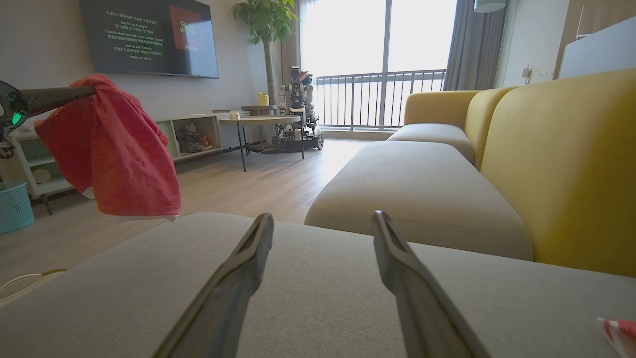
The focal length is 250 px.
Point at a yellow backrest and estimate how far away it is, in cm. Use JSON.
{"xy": [559, 163], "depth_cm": 51.9}
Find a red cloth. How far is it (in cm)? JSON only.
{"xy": [105, 139], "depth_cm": 29.3}
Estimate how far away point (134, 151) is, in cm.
31.4
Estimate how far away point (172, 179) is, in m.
0.363
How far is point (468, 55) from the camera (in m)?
2.918
